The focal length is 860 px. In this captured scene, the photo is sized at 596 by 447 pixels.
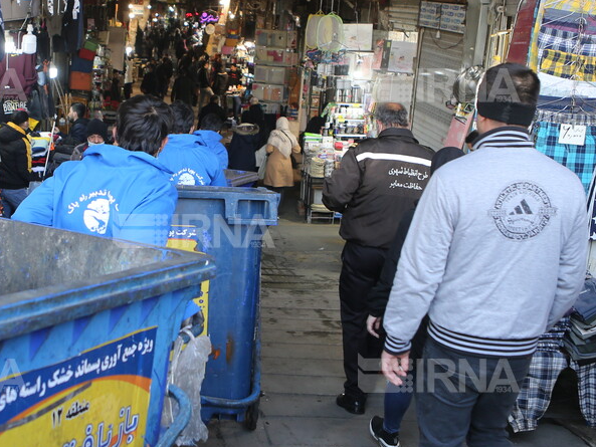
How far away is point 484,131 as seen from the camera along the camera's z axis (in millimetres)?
3462

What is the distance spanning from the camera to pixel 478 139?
348 cm

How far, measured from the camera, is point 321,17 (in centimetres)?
1246

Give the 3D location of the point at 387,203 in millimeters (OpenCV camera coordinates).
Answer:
(515, -122, 5193)

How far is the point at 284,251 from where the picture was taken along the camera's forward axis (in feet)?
32.2

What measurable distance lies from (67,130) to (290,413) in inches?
305

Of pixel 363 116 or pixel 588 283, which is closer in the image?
pixel 588 283

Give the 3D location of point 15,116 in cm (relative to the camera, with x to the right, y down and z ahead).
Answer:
(-294, -112, 869)

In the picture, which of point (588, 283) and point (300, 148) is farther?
point (300, 148)

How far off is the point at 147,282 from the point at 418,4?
392 inches

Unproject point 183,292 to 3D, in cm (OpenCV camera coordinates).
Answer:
(-37, 22, 279)

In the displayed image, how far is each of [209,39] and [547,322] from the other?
2407 centimetres

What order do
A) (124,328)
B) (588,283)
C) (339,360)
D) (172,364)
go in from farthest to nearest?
(339,360), (588,283), (172,364), (124,328)

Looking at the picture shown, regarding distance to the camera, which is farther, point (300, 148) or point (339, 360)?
point (300, 148)

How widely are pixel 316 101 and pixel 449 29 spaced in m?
3.65

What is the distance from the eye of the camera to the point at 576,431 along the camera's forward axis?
5.50m

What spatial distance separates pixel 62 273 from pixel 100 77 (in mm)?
13914

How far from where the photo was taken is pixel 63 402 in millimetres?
2336

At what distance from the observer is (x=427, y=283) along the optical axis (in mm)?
3338

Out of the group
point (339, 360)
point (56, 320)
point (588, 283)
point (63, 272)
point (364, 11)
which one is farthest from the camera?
point (364, 11)

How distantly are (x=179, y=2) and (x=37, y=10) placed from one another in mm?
19031

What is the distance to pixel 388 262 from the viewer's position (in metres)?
4.57

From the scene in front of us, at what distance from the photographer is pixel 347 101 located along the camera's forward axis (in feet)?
41.3
